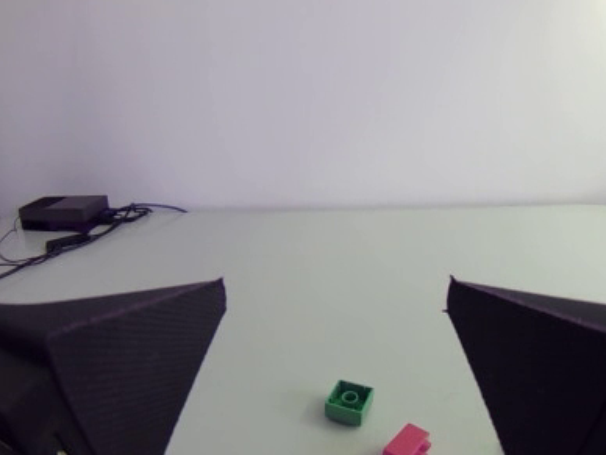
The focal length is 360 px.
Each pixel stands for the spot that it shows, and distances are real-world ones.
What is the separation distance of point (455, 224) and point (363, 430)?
0.530 metres

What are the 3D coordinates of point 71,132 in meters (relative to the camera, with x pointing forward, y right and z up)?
(0.773, -0.624, 0.234)

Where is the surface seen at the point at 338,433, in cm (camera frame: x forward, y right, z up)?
(25.4, 2.5, -16.9)

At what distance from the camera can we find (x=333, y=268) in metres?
0.539

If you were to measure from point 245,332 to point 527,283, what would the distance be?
395mm

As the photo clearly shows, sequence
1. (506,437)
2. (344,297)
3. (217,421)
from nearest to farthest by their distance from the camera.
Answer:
1. (506,437)
2. (217,421)
3. (344,297)

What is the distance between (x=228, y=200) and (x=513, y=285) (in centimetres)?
62.5

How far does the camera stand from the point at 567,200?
785 mm

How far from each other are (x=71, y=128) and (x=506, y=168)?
112.8 cm

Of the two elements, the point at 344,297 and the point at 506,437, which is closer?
the point at 506,437

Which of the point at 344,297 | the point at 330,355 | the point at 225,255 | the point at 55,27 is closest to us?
the point at 330,355

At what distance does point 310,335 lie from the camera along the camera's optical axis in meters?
0.386

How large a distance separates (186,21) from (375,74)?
1.468 ft

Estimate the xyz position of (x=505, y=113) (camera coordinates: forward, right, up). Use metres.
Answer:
(0.715, 0.480, 0.266)

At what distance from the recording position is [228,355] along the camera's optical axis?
354mm

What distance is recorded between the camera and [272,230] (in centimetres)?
69.7

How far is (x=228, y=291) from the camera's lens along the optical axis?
1.571 feet

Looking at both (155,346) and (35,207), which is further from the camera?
(35,207)

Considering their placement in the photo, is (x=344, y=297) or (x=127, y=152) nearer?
(x=344, y=297)

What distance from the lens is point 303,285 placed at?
1.620 feet

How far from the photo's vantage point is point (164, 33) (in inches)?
26.98

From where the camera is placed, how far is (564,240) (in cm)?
56.2

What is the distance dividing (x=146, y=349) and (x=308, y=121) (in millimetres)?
728
